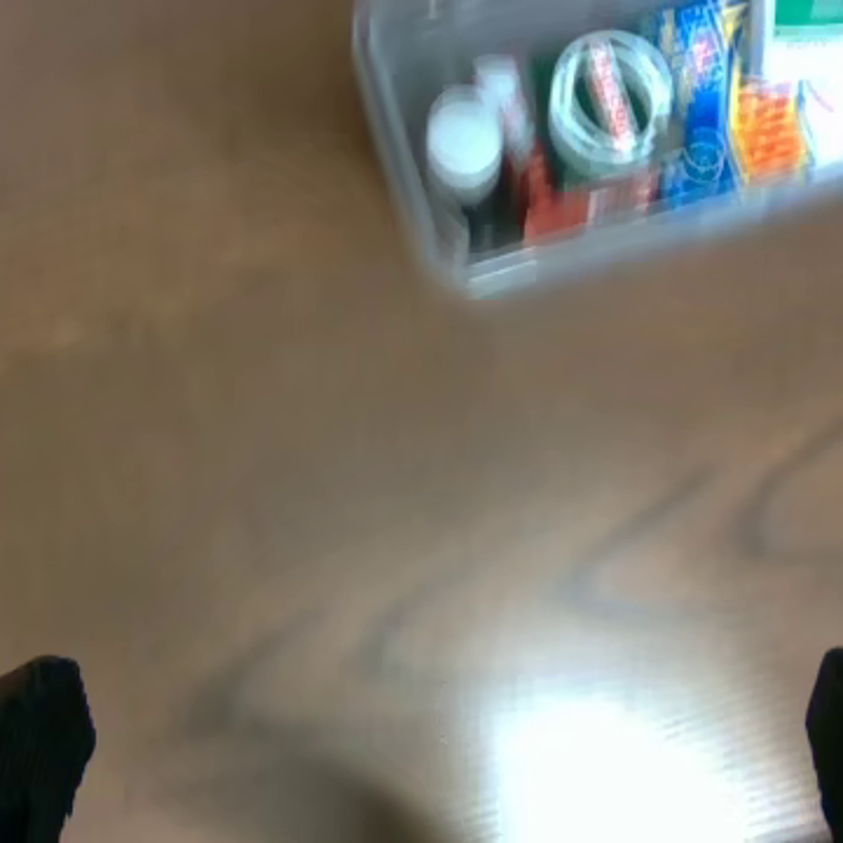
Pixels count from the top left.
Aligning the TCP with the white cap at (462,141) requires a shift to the right.
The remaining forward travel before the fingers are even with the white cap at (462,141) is 24.8 cm.
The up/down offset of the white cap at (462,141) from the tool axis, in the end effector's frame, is 4.0 cm up.
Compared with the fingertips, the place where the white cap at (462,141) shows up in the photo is higher.
